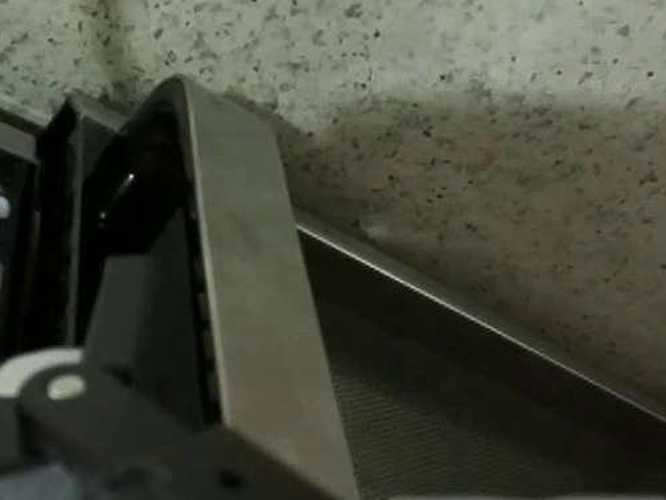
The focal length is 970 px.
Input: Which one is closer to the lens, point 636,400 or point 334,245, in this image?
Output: point 334,245
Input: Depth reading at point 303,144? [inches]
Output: ~14.1 in
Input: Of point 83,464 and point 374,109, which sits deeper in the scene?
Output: point 374,109
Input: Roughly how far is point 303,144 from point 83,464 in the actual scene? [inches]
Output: ~10.4 in
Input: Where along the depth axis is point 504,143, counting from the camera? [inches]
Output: ~14.8 in
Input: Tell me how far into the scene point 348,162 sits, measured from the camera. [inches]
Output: ~14.5 in
